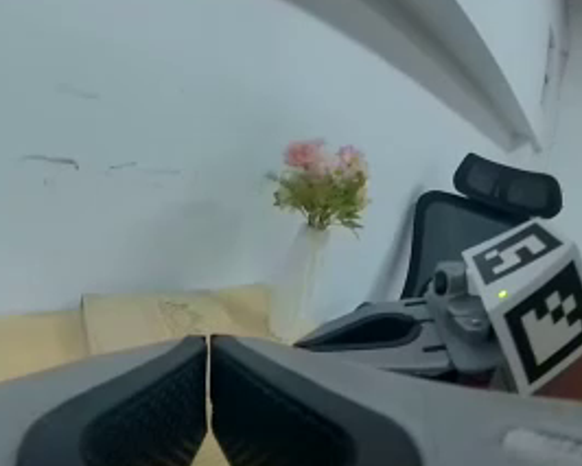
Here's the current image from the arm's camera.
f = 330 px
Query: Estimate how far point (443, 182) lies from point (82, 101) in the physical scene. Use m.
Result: 1.39 m
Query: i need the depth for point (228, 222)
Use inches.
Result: Approximately 25 in.
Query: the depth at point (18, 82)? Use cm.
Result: I'd estimate 29 cm.
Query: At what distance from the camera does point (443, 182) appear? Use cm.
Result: Around 139 cm.
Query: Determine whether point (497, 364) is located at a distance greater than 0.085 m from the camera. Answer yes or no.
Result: yes
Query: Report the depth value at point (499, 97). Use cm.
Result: Estimated at 141 cm.
